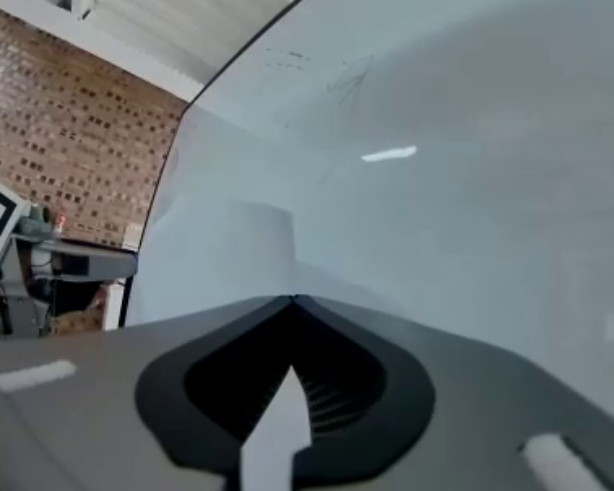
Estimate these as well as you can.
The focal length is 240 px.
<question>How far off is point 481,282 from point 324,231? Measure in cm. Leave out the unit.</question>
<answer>10</answer>
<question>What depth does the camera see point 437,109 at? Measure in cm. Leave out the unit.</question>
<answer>12</answer>
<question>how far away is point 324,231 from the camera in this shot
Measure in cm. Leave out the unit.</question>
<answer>17</answer>
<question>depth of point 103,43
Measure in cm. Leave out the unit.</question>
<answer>113</answer>
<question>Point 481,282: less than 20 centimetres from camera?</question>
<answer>Yes</answer>
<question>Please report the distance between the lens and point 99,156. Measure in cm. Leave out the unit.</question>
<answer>139</answer>
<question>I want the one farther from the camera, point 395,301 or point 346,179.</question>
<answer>point 346,179</answer>
